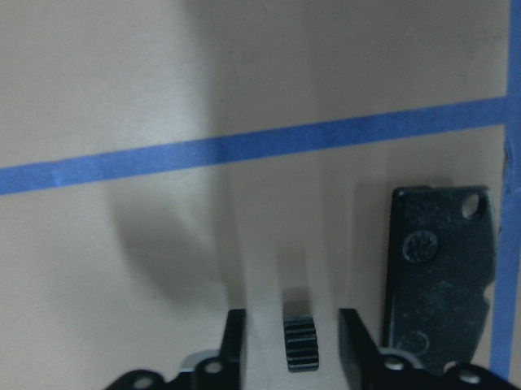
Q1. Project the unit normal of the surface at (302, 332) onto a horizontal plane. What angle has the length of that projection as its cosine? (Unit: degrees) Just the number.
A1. 17

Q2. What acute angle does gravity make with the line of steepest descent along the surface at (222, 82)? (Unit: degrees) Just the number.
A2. 90

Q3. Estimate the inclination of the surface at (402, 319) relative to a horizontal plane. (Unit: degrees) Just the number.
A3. 1

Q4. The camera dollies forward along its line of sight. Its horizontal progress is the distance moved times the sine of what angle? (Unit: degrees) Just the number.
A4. 18

